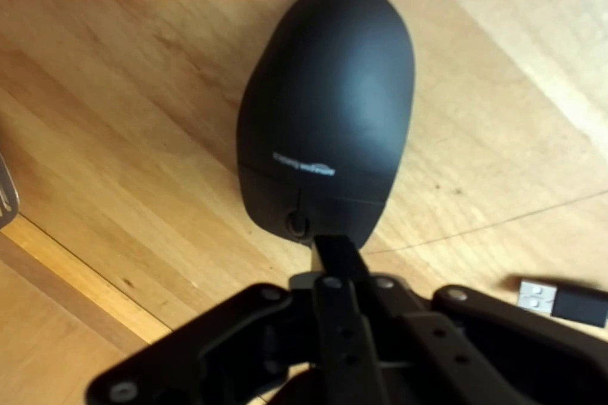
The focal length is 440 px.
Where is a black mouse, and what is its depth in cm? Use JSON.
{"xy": [323, 120], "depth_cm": 14.1}
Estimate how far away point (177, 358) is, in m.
0.09
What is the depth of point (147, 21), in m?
0.18
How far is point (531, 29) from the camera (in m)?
0.13
